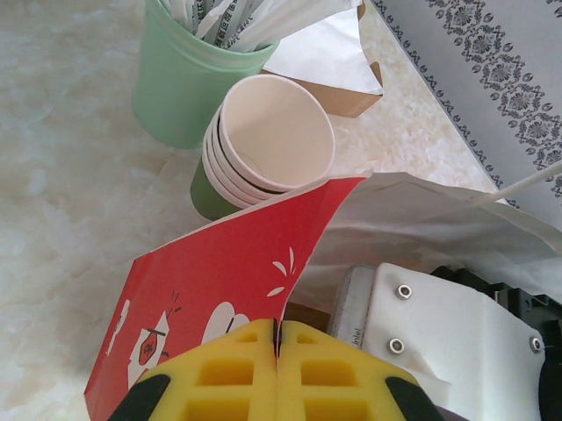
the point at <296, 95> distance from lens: 10.3 inches
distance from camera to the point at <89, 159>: 13.0 inches
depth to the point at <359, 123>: 20.0 inches
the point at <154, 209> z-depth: 13.6 inches
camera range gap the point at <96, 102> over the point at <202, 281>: 7.7 inches
